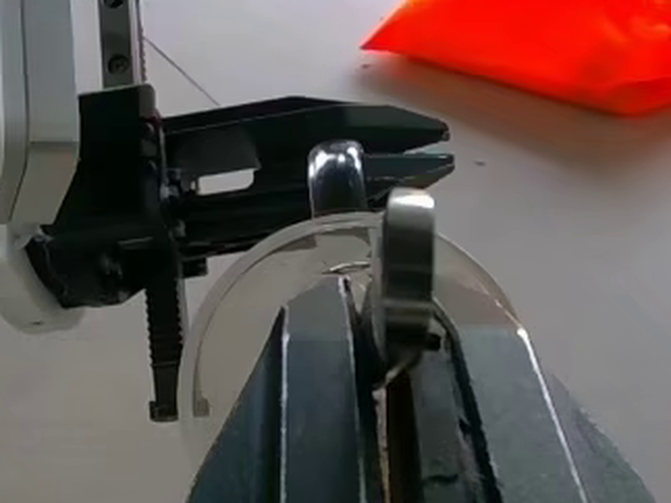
distance to the spot at pixel (520, 46) minus distance to the spot at pixel (179, 319): 20.4 cm.
the spot at pixel (345, 362) depth (from camera): 7.6 cm.
measured depth of the spot at pixel (404, 144): 21.2 cm.
the spot at pixel (495, 412)/the spot at pixel (410, 127) closer to camera: The spot at pixel (495, 412).
the spot at pixel (512, 389) z-depth: 7.2 cm.
spatial distance the spot at pixel (345, 362) to the spot at pixel (495, 412): 1.5 cm.
the spot at pixel (520, 46) → the spot at pixel (179, 319) length: 26.8 cm.
point-to-point distance the spot at pixel (512, 389)–the spot at pixel (410, 127): 14.5 cm.
